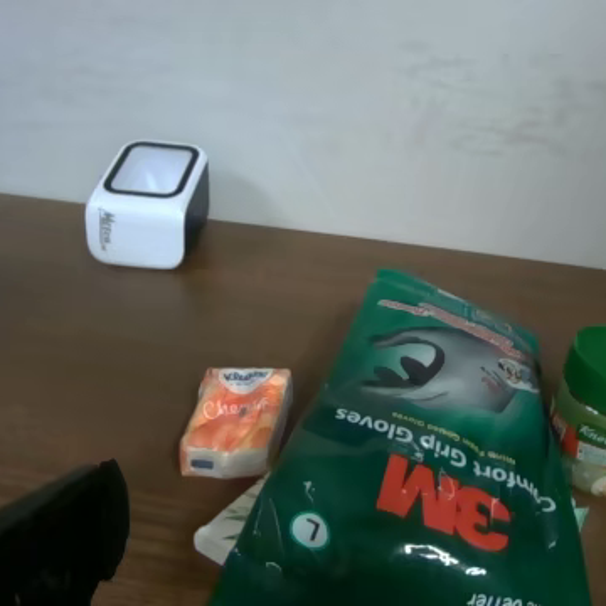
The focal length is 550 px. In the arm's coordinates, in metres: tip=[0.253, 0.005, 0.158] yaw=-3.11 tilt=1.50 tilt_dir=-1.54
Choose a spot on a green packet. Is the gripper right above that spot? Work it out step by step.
Green packet: at (411, 512)
Going straight down, the gripper lands: below the image
Error right in the image ≈ 0.021 m
Error up in the image ≈ 0.085 m
Image right, in the arm's axes = (cos(yaw), sin(yaw)) = (cos(-3.11), sin(-3.11)) = (-1.000, -0.032)
Image up, in the arm's axes = (-sin(yaw), cos(yaw)) = (0.032, -1.000)
Move = error right · image right + error up · image up = 0.021 · (-1.000, -0.032) + 0.085 · (0.032, -1.000) = (-0.018, -0.086) m
Goal = tip + move = (0.253, 0.005) + (-0.018, -0.086) = (0.235, -0.081) m
Distance to move = √((-0.018)² + (-0.086)²) = 0.088 m
Lined up (within 0.02 m)? 0.088 ≥ 0.02, so no
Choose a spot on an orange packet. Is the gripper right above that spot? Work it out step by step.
Orange packet: at (231, 436)
Going straight down, the gripper lands: below the image
Error right in the image ≈ -0.073 m
Error up in the image ≈ 0.163 m
Image right, in the arm's axes = (cos(yaw), sin(yaw)) = (cos(-3.11), sin(-3.11)) = (-1.000, -0.032)
Image up, in the arm's axes = (-sin(yaw), cos(yaw)) = (0.032, -1.000)
Move = error right · image right + error up · image up = -0.073 · (-1.000, -0.032) + 0.163 · (0.032, -1.000) = (0.078, -0.161) m
Goal = tip + move = (0.253, 0.005) + (0.078, -0.161) = (0.331, -0.156) m
Distance to move = √(0.078² + (-0.161)²) = 0.179 m
Lined up (within 0.02 m)? 0.179 ≥ 0.02, so no
